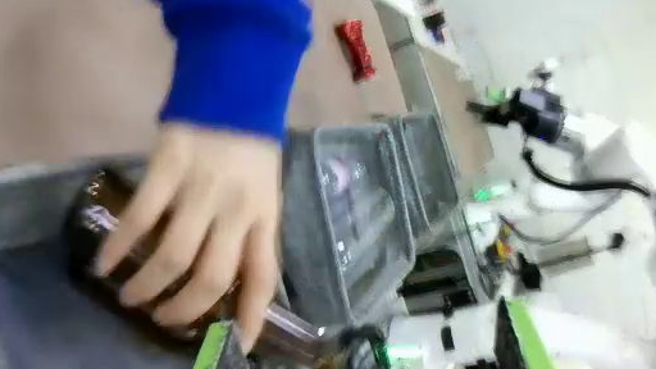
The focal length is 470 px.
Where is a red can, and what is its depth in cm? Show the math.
Location: (355, 50)
Edges: (347, 19), (363, 81)
Size in pixels = √((363 − 347)² + (81 − 19)²) = 64 px
Physical size ≈ 12.8 cm
Depth = focal length × physical size ÷ size in pixels = 470 × 12.8 ÷ 64 = 94.0 cm
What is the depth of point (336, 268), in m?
0.470
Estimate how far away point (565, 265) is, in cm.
282.0
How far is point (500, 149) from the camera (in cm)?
301.7
